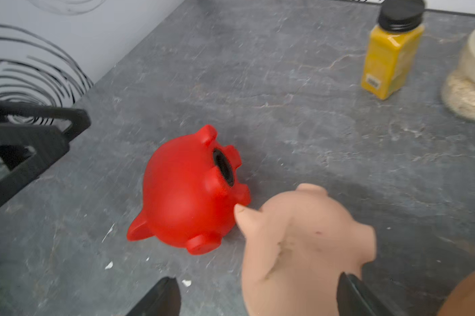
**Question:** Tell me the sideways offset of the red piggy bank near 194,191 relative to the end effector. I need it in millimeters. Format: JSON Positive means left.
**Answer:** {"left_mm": 59}

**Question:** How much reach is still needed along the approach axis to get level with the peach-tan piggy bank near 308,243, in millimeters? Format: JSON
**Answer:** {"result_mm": 52}

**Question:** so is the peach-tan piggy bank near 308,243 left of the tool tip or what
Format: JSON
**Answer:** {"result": false}

